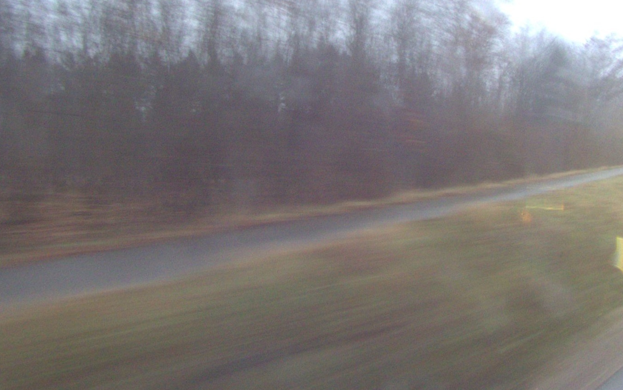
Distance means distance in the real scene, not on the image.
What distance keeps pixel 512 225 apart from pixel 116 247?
6648 millimetres

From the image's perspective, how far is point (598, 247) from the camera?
797 cm

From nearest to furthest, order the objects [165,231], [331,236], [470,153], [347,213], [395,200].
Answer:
1. [331,236]
2. [165,231]
3. [347,213]
4. [395,200]
5. [470,153]

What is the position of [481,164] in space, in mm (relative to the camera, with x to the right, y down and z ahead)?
(6252, -1101, 16526)

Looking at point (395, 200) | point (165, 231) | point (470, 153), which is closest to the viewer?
point (165, 231)

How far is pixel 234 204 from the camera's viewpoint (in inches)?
327

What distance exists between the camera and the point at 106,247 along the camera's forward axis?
5694 millimetres

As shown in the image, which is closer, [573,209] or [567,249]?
[567,249]

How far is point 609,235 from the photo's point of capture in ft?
31.7

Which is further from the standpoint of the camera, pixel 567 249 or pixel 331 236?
pixel 567 249

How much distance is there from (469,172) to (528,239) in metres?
9.18

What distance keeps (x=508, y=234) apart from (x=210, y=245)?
15.7ft

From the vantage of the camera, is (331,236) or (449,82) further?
(449,82)

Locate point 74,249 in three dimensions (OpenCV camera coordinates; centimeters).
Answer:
(-278, 61, 545)

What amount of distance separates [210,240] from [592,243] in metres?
6.85

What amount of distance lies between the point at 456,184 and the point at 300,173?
7921mm

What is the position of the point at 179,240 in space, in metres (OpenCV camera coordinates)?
(-1.83, 0.60, 6.38)

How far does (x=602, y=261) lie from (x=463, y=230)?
2.40 meters

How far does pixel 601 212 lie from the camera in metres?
11.4

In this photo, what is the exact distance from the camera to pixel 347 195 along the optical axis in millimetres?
11174

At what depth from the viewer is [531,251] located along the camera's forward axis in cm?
729

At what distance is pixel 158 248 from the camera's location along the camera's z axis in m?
6.11

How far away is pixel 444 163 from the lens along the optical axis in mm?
16488
